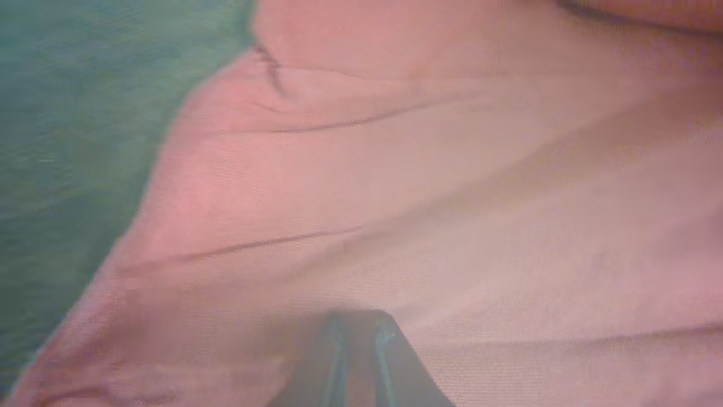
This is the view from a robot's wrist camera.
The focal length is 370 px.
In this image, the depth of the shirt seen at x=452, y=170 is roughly 11.4 cm.
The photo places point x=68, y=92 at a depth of 12.8 cm.
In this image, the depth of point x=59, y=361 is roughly 10.5 cm.
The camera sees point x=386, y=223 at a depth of 11.1 cm.
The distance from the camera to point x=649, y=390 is 9.6 cm.
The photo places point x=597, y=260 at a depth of 10.4 cm.
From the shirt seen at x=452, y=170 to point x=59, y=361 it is 12.9 cm.
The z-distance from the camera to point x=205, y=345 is 10.5 cm.
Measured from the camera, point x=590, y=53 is 12.3 cm away.
